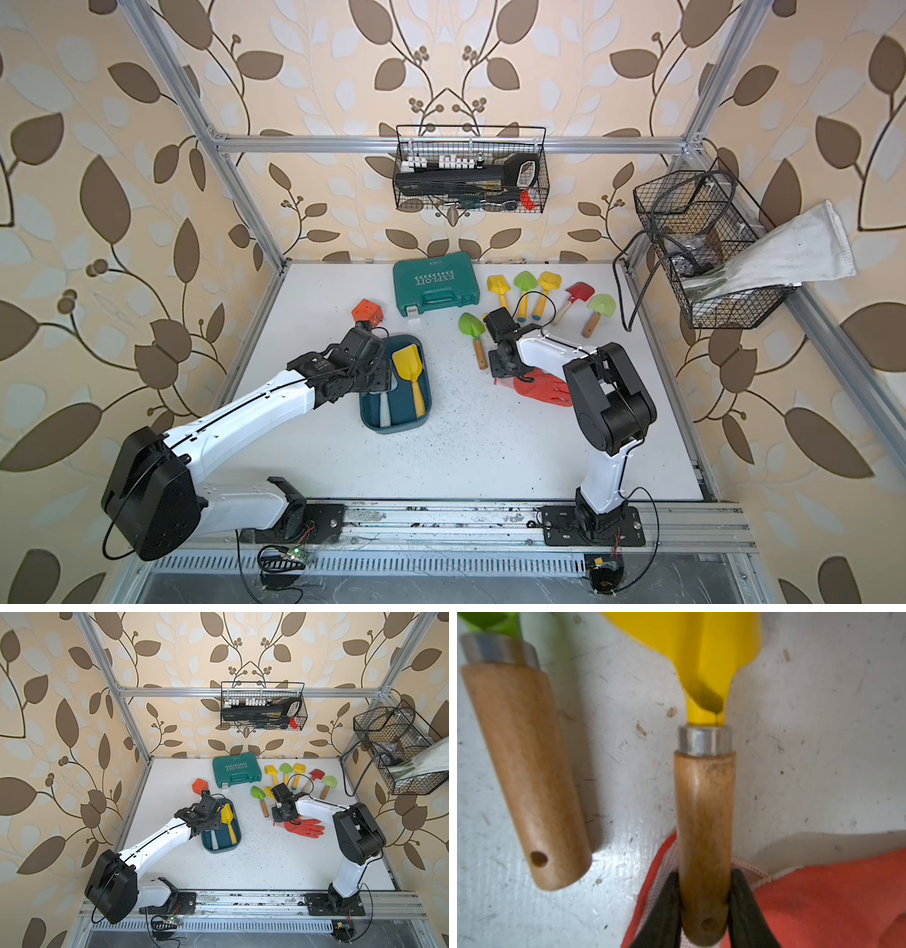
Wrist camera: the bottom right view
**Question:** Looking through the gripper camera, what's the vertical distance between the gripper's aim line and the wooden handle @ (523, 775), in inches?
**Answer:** Up by 2 in.

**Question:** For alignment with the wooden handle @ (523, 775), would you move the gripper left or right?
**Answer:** Left.

